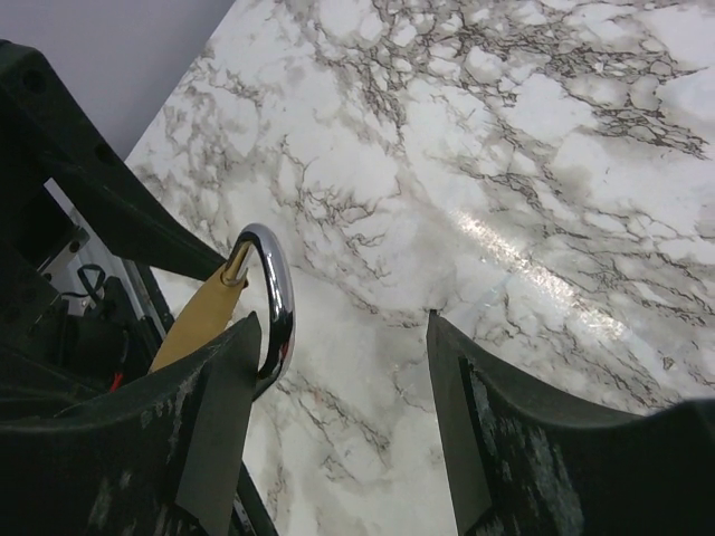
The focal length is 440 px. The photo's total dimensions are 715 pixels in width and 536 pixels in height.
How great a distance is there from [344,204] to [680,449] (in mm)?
350

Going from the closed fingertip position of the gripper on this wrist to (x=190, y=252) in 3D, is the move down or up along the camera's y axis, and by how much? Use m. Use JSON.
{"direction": "up", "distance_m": 0.027}

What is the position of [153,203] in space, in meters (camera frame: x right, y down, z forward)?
(-0.088, -0.028, 0.186)

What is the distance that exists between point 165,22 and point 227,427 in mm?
617

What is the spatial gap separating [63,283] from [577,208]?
1.988ft

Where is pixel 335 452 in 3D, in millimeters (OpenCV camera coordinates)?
(-18, 134, 320)

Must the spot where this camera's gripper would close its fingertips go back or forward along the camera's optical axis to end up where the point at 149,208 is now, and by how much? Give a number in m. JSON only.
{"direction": "forward", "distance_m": 0.035}

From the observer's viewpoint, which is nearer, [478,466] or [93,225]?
[478,466]

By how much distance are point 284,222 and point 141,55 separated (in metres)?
0.359

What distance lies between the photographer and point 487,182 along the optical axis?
311 millimetres

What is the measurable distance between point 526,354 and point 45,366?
0.795 ft

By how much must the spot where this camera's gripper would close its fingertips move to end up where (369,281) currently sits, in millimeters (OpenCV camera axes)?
(13, -11, 194)

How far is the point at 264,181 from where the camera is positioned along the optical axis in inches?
17.28

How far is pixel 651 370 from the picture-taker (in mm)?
232

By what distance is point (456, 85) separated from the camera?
346 millimetres

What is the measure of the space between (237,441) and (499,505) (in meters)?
0.075

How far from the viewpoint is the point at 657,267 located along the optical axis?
24.3 centimetres

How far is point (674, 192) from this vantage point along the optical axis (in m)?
0.248

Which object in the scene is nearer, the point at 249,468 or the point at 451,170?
the point at 451,170

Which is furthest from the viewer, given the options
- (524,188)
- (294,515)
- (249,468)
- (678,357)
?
(249,468)

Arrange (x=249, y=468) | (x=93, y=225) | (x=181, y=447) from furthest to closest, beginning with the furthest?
(x=249, y=468) → (x=93, y=225) → (x=181, y=447)

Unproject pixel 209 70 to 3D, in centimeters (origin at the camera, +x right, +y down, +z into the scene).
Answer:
(-19.1, -25.2, 55.0)

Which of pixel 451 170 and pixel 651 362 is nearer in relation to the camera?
pixel 651 362

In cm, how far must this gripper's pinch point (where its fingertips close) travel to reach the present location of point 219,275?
6.6

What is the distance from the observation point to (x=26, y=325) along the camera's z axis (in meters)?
0.192

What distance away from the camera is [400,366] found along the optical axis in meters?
0.310

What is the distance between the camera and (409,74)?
375 mm
